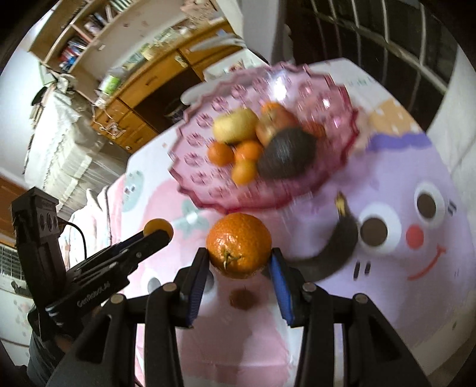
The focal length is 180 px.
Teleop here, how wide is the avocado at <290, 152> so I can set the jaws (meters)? around 0.048 meters
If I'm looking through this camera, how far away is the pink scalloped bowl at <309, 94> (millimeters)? around 234 millimeters
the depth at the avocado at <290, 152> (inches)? around 7.0 inches
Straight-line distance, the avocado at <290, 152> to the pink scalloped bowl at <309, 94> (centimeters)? around 14.5 centimeters
